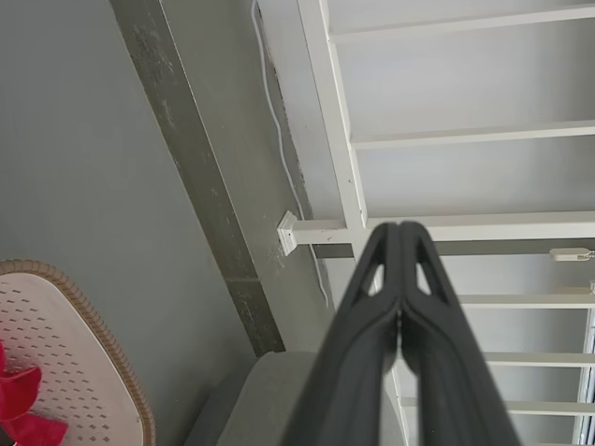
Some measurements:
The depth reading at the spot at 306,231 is 98.4 centimeters.
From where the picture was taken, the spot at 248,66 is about 89.0 centimeters away.
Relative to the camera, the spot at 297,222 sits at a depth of 101.5 centimeters.
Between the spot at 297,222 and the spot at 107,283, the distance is 44.1 centimeters.
